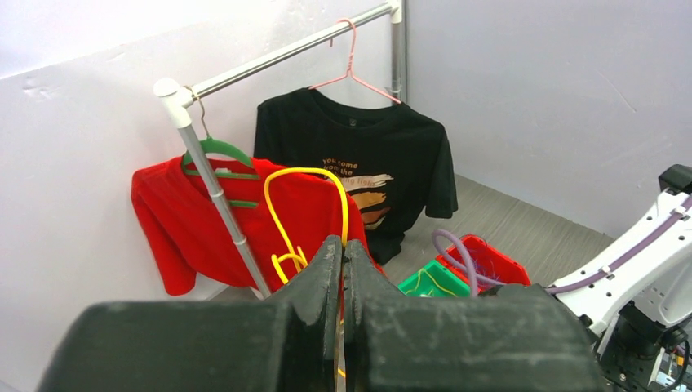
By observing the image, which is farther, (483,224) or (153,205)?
(483,224)

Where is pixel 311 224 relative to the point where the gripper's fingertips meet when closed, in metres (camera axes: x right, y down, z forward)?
(-0.054, 0.025, 0.430)

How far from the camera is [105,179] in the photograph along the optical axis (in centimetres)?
61.7

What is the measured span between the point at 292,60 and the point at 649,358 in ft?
3.028

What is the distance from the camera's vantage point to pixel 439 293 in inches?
30.50

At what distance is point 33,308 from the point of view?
2.017 ft

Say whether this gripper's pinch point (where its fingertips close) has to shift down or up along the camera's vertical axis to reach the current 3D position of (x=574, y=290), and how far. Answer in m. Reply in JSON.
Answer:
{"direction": "down", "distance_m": 0.092}

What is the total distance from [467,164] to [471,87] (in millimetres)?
244

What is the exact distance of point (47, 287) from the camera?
0.616 meters

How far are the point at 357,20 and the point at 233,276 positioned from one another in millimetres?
577

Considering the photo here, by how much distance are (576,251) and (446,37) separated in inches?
24.91

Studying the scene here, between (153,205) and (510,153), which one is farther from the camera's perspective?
(510,153)

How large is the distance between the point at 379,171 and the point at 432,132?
0.491 ft

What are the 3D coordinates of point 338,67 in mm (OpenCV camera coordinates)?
(-19, -335, 903)

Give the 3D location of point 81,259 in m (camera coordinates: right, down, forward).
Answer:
(-0.484, 0.112, 0.638)

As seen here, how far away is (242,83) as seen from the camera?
2.424ft

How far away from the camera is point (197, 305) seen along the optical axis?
34 millimetres

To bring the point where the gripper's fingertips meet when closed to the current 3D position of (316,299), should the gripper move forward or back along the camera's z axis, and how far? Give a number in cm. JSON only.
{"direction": "back", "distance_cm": 7.0}

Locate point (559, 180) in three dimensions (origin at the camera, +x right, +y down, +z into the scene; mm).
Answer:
(558, -47, 915)

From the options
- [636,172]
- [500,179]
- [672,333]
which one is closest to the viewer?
[672,333]

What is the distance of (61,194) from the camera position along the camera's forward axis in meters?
0.579

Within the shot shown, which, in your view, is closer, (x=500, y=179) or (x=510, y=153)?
(x=510, y=153)

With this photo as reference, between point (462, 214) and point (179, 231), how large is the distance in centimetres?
71.9

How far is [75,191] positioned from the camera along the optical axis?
592 mm

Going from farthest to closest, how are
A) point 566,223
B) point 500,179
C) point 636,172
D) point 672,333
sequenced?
point 500,179 → point 566,223 → point 636,172 → point 672,333

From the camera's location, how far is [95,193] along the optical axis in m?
0.615

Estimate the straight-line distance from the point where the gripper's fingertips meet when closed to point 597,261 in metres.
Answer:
0.403
